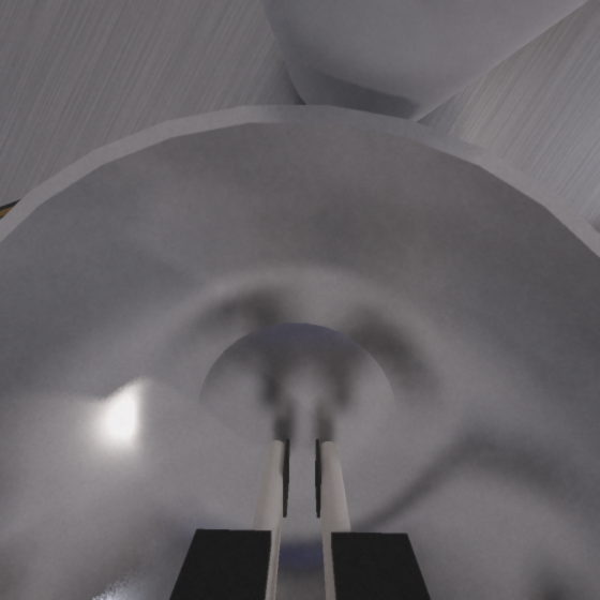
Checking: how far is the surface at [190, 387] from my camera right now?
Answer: 4.9 in
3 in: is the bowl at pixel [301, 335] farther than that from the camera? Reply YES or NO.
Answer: YES
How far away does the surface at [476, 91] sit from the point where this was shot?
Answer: 4.4 in
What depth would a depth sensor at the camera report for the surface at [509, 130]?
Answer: 4.5 in
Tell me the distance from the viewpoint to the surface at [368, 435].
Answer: 4.9 in
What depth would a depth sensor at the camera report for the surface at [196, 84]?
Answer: 4.5 in
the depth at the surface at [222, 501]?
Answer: 5.1 in
